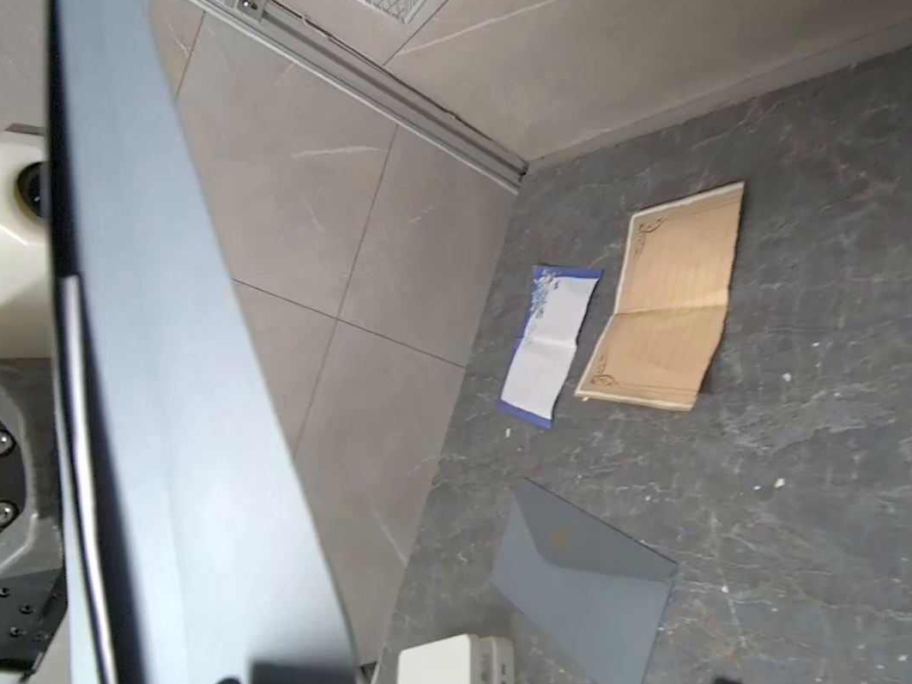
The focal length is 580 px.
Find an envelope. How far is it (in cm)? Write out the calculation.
Pixel: (588, 583)
Edges: (551, 639), (614, 530)
Apparent span = sqrt((614 - 551)**2 + (639 - 530)**2) = 126 px
Actual span ~ 11.2 cm
Depth = focal length * actual span / apparent span = 580 * 11.2 / 126 = 51.6 cm
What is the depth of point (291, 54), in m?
0.706
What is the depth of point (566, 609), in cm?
51.4
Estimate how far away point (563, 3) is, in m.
0.520
